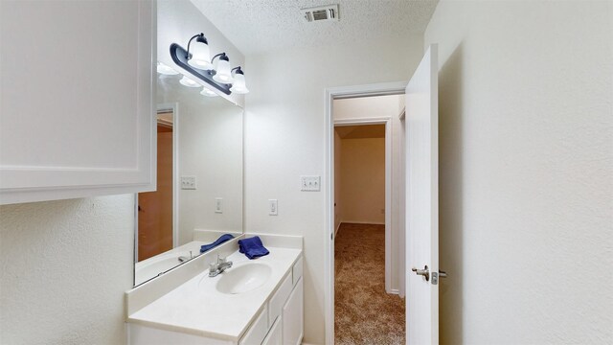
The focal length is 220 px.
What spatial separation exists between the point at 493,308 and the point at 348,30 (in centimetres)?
166

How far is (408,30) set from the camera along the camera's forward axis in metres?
1.53

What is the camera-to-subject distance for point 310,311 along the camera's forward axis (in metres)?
1.73

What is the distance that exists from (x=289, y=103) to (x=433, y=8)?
1076mm

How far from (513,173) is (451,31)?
0.83 metres

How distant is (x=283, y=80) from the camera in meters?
1.77

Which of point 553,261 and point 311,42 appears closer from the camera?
point 553,261

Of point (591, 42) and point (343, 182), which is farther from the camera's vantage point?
point (343, 182)

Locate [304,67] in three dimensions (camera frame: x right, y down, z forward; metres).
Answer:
(-0.02, -0.82, 1.74)

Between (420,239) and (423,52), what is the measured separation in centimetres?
129

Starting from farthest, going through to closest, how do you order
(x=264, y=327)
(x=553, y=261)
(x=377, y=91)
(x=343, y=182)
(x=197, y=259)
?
(x=343, y=182) → (x=377, y=91) → (x=197, y=259) → (x=264, y=327) → (x=553, y=261)

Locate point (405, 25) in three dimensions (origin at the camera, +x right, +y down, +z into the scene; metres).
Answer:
(0.66, -0.98, 1.48)

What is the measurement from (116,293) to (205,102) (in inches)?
43.8

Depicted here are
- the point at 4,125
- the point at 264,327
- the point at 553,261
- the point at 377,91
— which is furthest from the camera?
the point at 377,91

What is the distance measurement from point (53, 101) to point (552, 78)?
114cm

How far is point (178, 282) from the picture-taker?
1176 millimetres

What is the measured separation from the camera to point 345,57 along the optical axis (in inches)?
66.1

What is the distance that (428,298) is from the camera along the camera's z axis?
1025mm

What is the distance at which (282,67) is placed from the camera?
1769mm

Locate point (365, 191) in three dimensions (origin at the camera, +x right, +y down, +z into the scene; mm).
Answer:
(1525, 484, 5754)

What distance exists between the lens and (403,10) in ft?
4.39

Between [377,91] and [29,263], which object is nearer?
[29,263]

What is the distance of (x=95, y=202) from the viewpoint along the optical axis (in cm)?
84
